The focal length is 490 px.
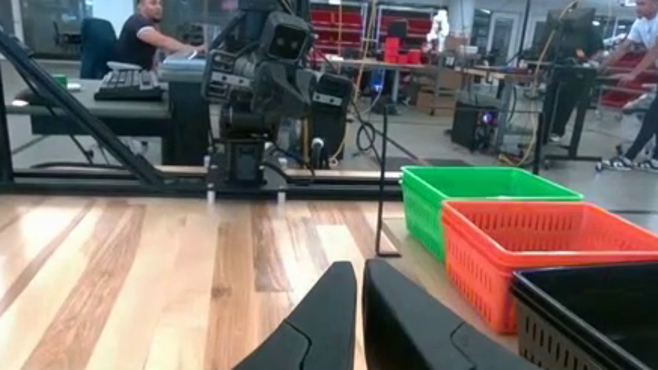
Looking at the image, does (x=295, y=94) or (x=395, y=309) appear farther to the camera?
(x=295, y=94)

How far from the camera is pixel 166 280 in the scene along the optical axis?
0.520 metres

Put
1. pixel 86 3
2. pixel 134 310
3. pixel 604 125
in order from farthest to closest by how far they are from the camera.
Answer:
1. pixel 604 125
2. pixel 86 3
3. pixel 134 310

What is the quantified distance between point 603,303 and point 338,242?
1.093 ft

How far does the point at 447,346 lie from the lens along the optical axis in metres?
0.065

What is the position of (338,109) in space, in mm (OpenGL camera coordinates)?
(11, 101, -652)

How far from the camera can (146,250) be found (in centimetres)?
58.7

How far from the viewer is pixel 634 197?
369.9cm

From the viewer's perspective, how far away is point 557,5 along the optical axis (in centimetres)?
436.8

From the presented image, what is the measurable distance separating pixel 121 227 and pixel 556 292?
1.755ft

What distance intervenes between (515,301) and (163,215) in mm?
523

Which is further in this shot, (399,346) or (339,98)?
(339,98)

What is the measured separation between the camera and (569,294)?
14.13 inches

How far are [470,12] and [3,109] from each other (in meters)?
4.318

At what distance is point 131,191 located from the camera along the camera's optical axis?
0.780 metres

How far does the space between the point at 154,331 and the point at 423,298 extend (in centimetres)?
40.8

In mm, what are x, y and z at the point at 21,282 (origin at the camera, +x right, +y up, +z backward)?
(-328, -104, -496)

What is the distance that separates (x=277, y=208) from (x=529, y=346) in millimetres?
486

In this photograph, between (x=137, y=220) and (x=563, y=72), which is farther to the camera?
(x=563, y=72)

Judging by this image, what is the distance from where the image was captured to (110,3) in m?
3.724

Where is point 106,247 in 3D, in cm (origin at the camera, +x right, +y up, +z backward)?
(-27.6, -7.7, -58.4)

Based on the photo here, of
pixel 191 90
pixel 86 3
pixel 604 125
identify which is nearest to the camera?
pixel 191 90

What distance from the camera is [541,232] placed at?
474 millimetres
